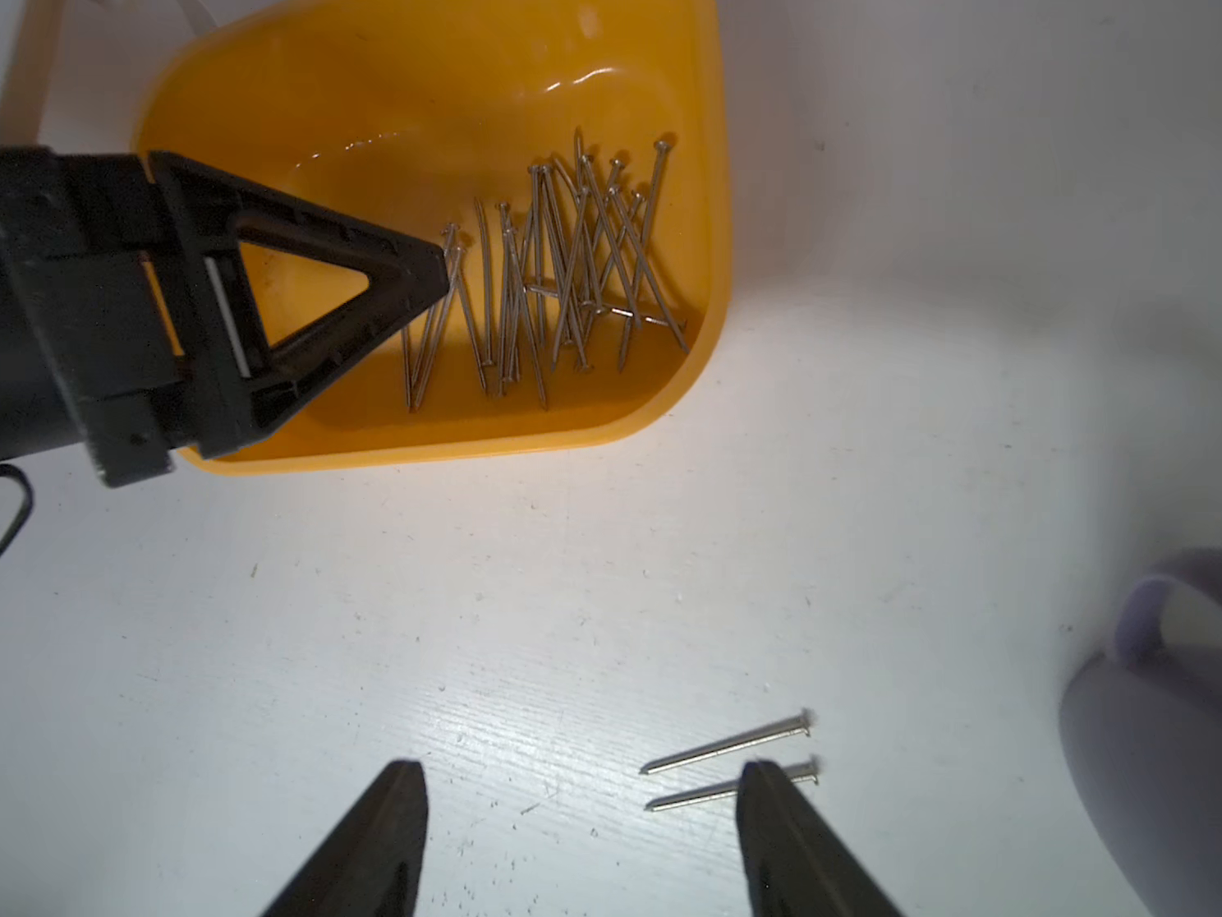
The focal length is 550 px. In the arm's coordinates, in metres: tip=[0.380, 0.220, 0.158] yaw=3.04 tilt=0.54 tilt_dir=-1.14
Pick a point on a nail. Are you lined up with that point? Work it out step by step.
Nail: at (799, 723)
Going straight down, the gripper lands at: (683, 600)
Gap right in the image ≈ 0.047 m
Gap up in the image ≈ -0.044 m
Image right, in the arm's axes = (cos(yaw), sin(yaw)) = (cos(3.04), sin(3.04)) = (-0.995, 0.101)
Image up, in the arm's axes = (-sin(yaw), cos(yaw)) = (-0.101, -0.995)
Move = gap right · image right + gap up · image up = 0.047 · (-0.995, 0.101) + (-0.044) · (-0.101, -0.995) = (-0.042, 0.049) m
New position = tip + move = (0.380, 0.220) + (-0.042, 0.049) = (0.338, 0.269) m
Length of the move = √((-0.042)² + 0.049²) = 0.065 m
Lined up (within 0.02 m)? 0.065 ≥ 0.02, so no
